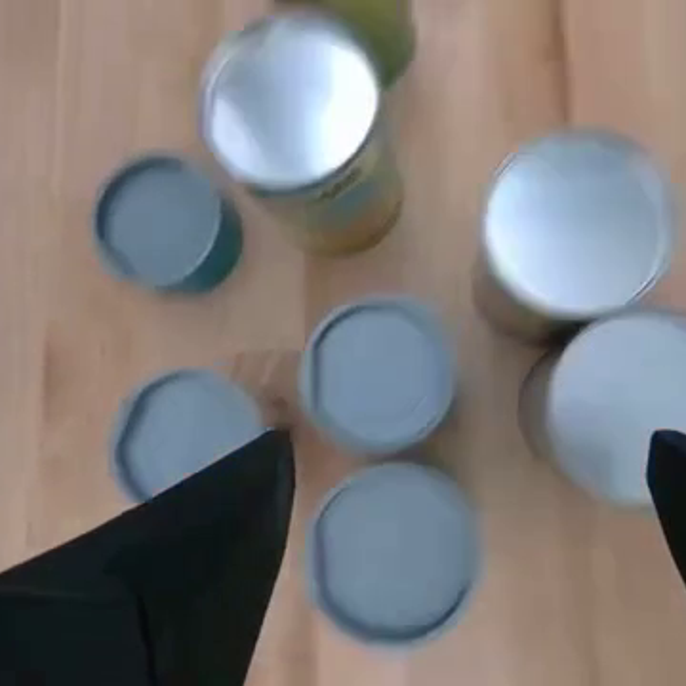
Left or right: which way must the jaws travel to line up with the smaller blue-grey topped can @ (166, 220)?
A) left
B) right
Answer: A
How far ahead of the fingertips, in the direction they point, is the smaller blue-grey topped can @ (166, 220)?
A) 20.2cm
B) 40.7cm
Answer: A
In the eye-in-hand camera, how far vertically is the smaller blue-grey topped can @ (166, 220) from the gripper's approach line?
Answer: Up: 0.9cm.
